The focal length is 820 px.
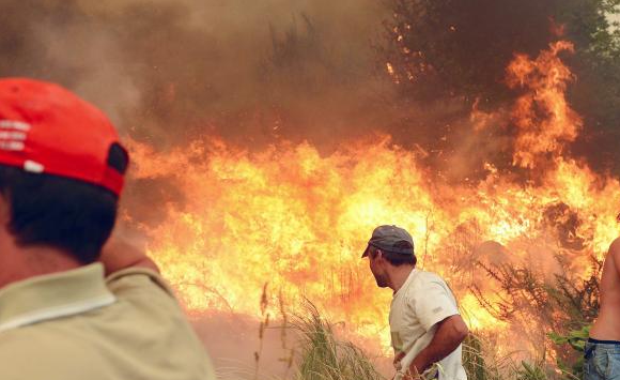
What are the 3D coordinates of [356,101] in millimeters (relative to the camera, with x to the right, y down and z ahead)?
(817, -1552, 14411)

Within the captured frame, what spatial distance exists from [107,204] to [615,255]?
418cm

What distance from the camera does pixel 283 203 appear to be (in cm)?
1322

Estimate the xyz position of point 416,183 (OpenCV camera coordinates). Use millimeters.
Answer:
(1775, -107, 13663)

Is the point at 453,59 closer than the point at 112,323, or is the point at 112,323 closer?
the point at 112,323

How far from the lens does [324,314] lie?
26.0ft

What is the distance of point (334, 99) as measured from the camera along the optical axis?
14373mm

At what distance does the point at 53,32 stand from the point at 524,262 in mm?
8633

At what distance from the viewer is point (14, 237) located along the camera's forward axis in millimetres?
1145

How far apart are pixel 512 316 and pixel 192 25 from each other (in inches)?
320

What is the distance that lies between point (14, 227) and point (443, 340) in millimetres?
2963

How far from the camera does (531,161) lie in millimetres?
13864

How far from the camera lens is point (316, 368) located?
602cm

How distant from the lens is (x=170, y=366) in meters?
1.13

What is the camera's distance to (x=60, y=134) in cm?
116

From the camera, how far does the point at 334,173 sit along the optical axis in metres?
13.4

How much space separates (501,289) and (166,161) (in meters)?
6.52

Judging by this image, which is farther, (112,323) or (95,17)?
(95,17)

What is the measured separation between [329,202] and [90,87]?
14.9 feet

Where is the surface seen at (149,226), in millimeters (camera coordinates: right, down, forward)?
(-2731, 620, 14105)
